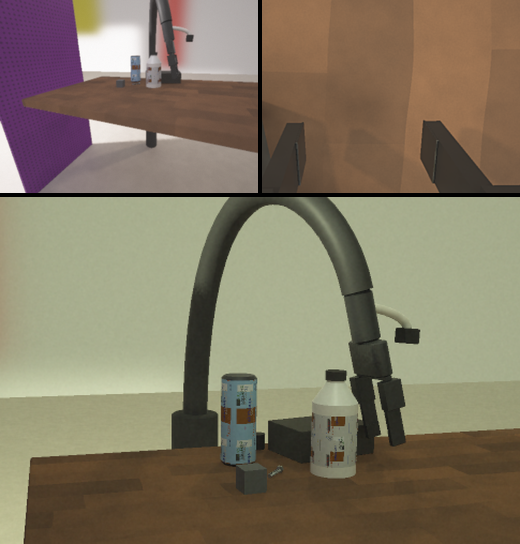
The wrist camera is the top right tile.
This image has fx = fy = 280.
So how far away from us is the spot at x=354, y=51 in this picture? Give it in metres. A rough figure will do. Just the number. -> 0.18
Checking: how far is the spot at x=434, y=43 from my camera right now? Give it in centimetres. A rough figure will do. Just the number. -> 19
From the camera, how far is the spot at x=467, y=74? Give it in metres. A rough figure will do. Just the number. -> 0.19
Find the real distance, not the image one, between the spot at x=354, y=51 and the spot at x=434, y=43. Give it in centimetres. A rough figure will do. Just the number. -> 5
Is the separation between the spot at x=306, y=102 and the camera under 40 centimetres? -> Yes.
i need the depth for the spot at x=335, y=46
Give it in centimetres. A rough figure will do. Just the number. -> 17
